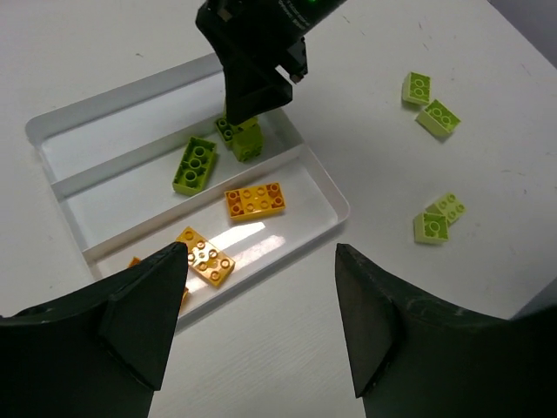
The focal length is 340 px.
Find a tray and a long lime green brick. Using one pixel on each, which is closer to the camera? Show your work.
Tray: pixel (110, 148), depth: about 39.7 cm
Long lime green brick: pixel (436, 117), depth: about 46.3 cm
Depths: 39.7 < 46.3
Answer: tray
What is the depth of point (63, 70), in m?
0.427
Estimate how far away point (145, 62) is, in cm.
44.8
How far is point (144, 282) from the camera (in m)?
0.102
